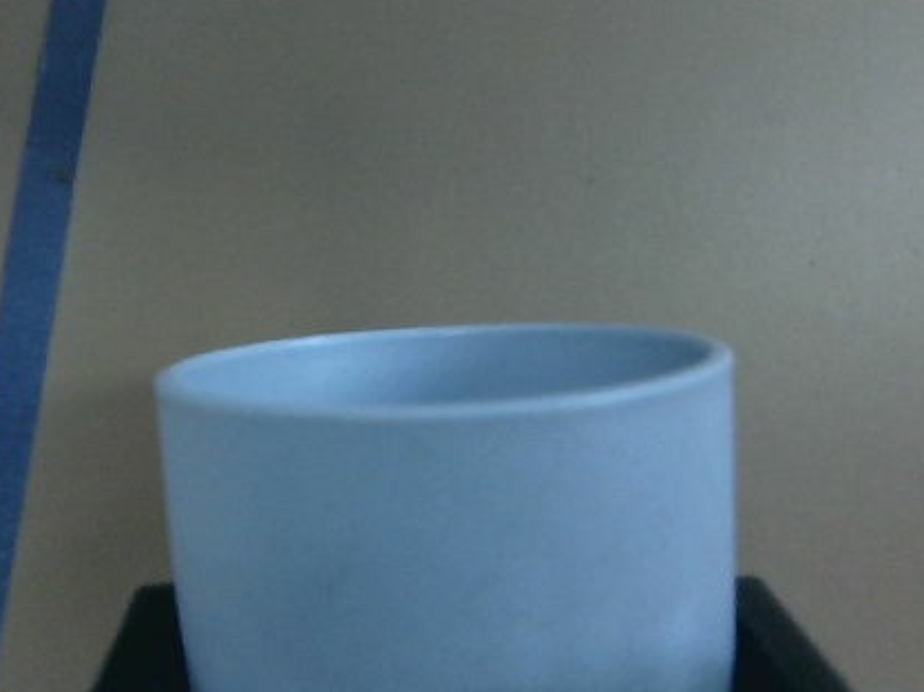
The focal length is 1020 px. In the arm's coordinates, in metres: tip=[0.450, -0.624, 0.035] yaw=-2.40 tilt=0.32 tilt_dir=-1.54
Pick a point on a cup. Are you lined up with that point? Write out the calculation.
Cup: pixel (454, 538)
Spot straight below the gripper: (447, 627)
Gap right in the picture ~ -0.012 m
Gap up in the picture ~ 0.019 m
Picture right, in the arm's axes = (cos(yaw), sin(yaw)) = (cos(-2.40), sin(-2.40)) = (-0.737, -0.675)
Picture up, in the arm's axes = (-sin(yaw), cos(yaw)) = (0.675, -0.737)
Move = gap right * picture right + gap up * picture up = -0.012 * (-0.737, -0.675) + 0.019 * (0.675, -0.737) = (0.022, -0.006) m
Goal = tip + move = (0.450, -0.624) + (0.022, -0.006) = (0.472, -0.630) m
Distance to move = sqrt(0.022**2 + (-0.006)**2) = 0.023 m
Lined up (within 0.02 m)? 0.023 >= 0.02, so no
